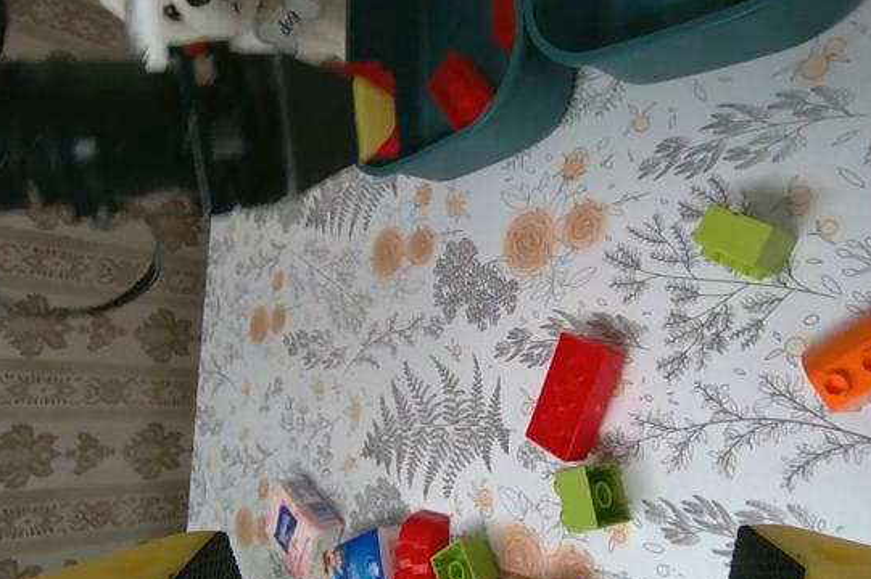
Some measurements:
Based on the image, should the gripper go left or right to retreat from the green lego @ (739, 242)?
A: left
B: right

A: left

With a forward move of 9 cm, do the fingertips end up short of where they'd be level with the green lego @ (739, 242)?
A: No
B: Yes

B: Yes

